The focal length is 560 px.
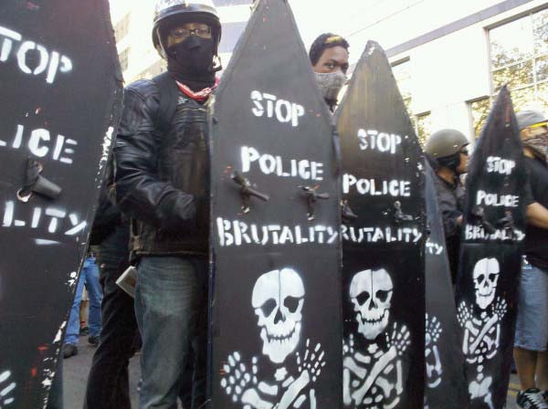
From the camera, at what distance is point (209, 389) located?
1778 mm

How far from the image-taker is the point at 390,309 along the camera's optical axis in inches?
92.2

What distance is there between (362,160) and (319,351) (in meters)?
0.81

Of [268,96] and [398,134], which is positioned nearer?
[268,96]

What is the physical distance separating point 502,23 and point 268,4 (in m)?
9.54

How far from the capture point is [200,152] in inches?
79.6

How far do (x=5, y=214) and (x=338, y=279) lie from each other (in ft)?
4.06

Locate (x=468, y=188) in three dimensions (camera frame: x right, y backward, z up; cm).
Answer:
(94, -268, 8)

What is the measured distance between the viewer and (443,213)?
296 centimetres

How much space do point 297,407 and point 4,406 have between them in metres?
1.02

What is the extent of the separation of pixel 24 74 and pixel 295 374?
4.32ft

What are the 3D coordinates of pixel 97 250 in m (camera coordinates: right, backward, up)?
(-0.95, -3.02, -0.25)

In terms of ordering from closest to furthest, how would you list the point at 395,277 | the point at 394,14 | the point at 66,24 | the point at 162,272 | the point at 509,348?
the point at 66,24, the point at 162,272, the point at 395,277, the point at 509,348, the point at 394,14

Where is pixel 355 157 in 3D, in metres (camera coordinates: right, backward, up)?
(0.34, -2.32, 0.20)

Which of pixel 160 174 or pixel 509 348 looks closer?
pixel 160 174

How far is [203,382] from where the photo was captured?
2.14 meters

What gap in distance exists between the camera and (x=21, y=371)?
132 cm

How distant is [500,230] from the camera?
2.86 meters

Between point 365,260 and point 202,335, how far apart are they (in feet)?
2.39

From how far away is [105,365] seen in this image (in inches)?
101

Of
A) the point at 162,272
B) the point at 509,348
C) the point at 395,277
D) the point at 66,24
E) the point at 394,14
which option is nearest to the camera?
the point at 66,24

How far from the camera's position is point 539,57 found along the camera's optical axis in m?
9.60

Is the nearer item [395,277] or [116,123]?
[116,123]
